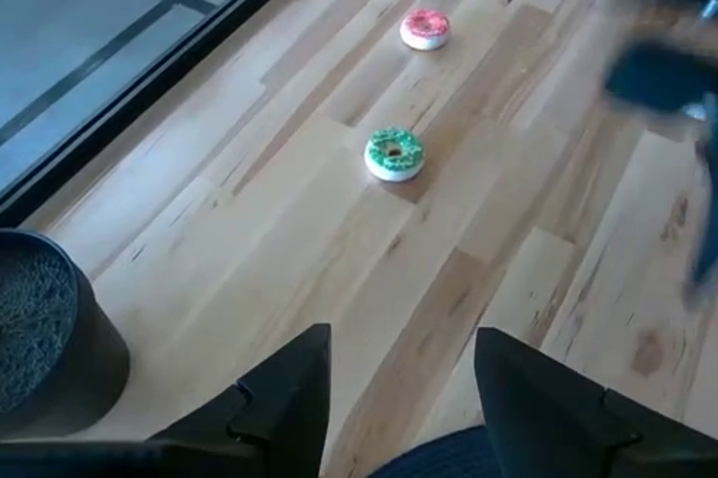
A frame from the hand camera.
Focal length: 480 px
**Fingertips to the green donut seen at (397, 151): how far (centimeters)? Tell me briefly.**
Roughly 31.2 cm.

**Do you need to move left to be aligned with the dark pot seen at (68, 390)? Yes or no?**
Yes

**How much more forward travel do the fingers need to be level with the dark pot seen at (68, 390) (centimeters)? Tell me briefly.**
12.0 cm along the approach axis.

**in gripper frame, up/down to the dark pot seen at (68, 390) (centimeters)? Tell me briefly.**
Around 9.4 cm down, I think.

